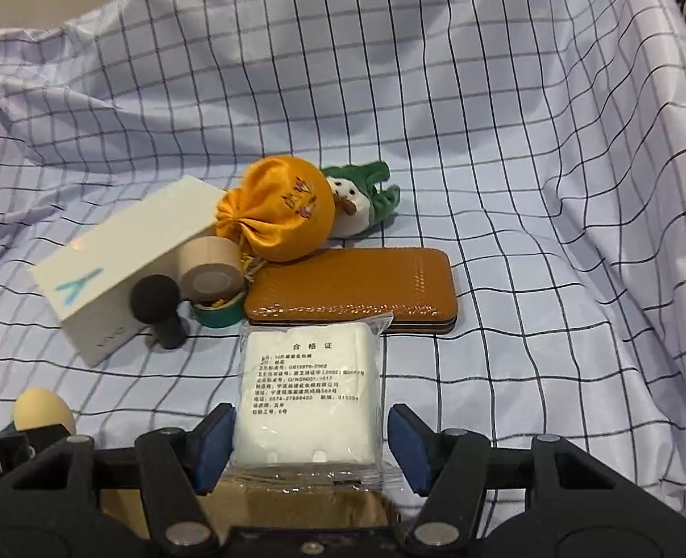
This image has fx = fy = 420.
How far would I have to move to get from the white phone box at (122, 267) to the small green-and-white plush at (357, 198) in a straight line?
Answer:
It comes to 19.7 cm.
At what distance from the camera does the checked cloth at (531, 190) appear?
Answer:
Around 41.8 cm.
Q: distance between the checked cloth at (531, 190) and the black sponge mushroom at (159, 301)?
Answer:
Estimated: 37.4 cm.
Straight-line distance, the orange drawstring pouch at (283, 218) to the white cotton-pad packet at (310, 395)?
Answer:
Around 19.4 cm, point to point.
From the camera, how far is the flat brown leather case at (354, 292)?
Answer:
30.1 cm from the camera.
